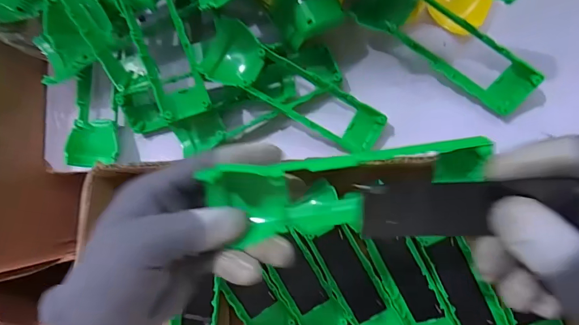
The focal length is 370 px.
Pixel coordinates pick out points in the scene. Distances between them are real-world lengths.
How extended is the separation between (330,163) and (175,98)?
183mm

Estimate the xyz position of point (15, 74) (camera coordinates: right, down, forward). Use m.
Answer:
(-0.265, -0.085, 0.353)

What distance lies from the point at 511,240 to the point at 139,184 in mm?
183

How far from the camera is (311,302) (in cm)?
35.3

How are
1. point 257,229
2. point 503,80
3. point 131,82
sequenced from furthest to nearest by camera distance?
point 131,82 → point 503,80 → point 257,229

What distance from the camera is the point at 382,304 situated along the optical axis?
0.348 metres

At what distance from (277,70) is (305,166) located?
0.561ft

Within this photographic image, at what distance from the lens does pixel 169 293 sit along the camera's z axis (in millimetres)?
201

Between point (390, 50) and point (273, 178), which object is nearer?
point (273, 178)

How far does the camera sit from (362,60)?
1.111 ft

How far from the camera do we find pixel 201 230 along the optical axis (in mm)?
194

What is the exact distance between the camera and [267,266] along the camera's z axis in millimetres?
344

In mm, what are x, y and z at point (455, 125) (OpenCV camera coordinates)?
(150, -33, 330)

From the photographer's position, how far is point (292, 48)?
32.5 centimetres

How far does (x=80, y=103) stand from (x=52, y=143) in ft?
0.189

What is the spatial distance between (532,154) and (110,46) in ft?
1.062

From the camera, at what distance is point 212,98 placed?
349 mm

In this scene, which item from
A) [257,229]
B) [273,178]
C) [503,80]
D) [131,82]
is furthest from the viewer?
[131,82]

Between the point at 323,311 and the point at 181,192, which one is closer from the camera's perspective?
the point at 181,192

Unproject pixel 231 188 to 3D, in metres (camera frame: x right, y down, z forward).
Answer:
(-0.035, 0.016, 0.220)

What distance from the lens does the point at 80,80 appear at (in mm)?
358

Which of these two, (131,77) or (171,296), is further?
(131,77)

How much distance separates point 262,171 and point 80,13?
0.764 feet
